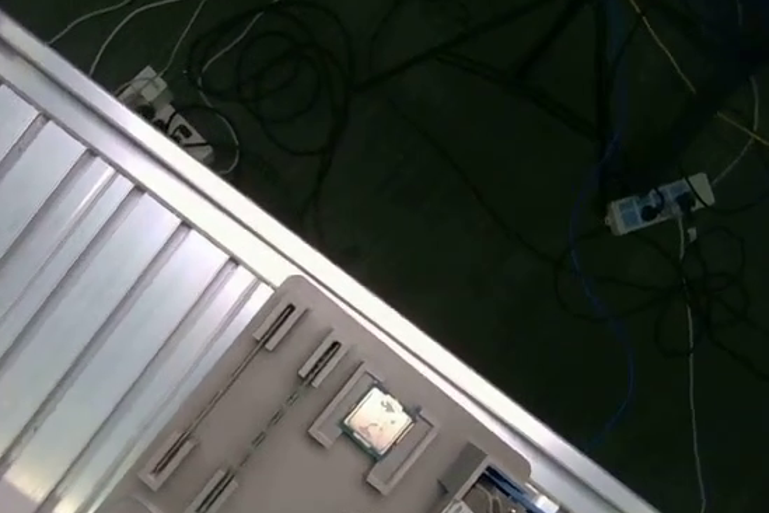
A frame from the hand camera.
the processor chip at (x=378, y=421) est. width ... 3.4 centimeters
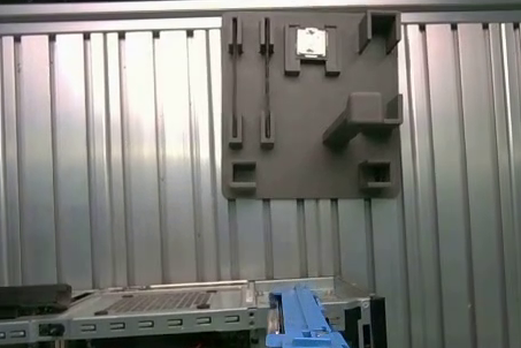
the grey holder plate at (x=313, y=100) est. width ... 20.0 centimeters
